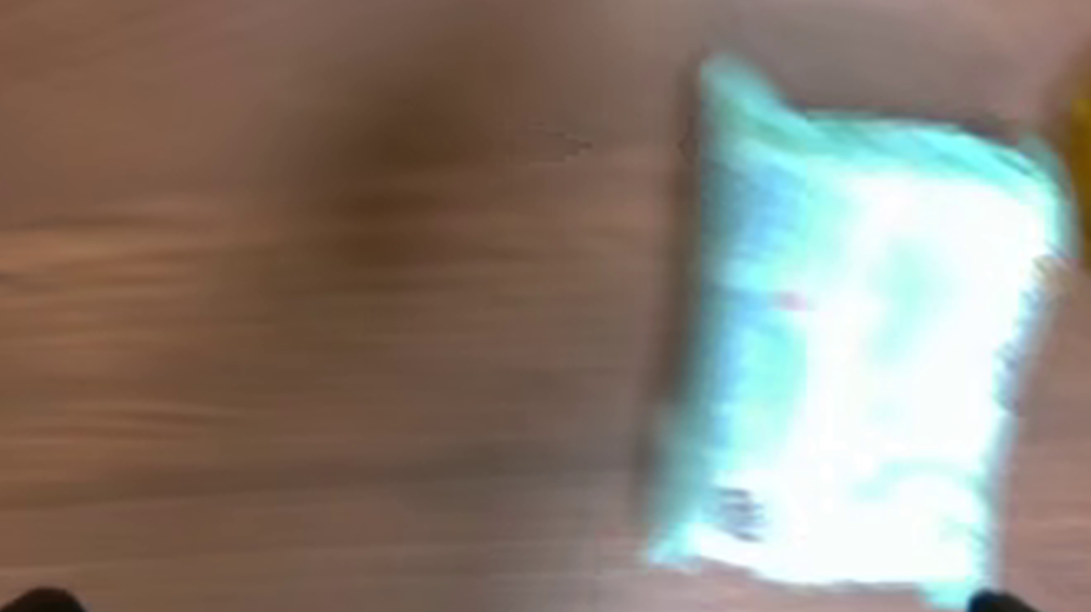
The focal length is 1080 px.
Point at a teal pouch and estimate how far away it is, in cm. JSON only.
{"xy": [881, 219], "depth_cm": 22.2}
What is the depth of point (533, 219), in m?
0.263
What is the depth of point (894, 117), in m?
0.248
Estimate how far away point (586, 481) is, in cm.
27.9
